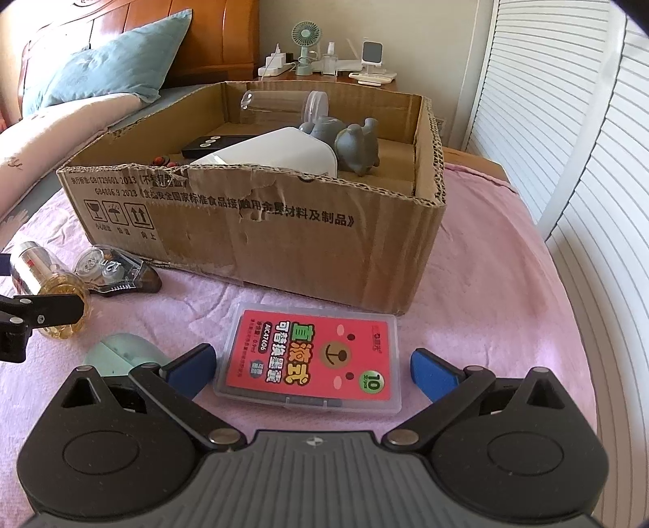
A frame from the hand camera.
What's the z-distance of the spot at pixel (331, 187) from the camera? Measure in inches. 4.6 inches
Tell me the distance between the camera and the spot at pixel (405, 159). Measure in inches. 10.8 inches
How far into the scene is the spot at pixel (198, 82), counting from the camera? Measure in inches. 35.2 inches
Could you work out the distance between the spot at pixel (331, 187) and the spot at pixel (206, 66)? Measure in inches. 44.6 inches
I'd like the distance from the camera to the spot at pixel (206, 66). Measure in inches. 33.9 inches
In this picture, how far from the camera is the spot at pixel (390, 158)? Measure in inches. 10.8 inches
Q: distance between the spot at pixel (448, 380) and the spot at pixel (247, 56)? Measure in inches. 44.4 inches
